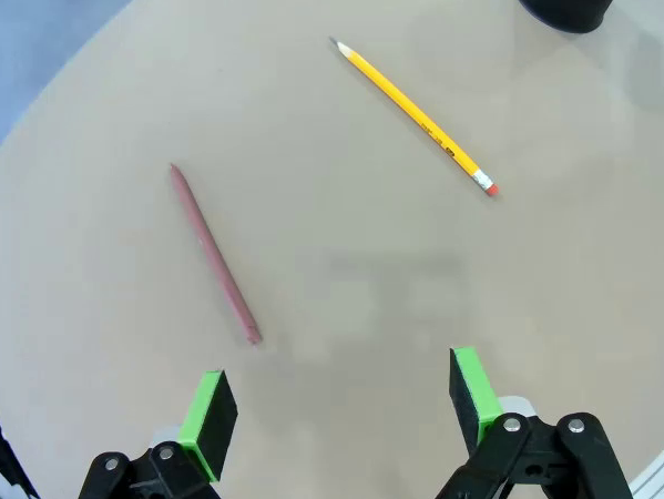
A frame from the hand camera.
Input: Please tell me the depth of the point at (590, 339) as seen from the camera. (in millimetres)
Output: 221 millimetres
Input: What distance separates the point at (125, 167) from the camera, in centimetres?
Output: 29.1 centimetres
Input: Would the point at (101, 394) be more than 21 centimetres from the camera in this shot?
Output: yes
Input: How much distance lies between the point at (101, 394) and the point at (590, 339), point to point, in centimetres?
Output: 36.5 centimetres
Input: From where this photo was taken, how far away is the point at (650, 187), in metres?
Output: 0.222 metres
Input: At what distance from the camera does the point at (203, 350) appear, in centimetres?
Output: 26.3 centimetres
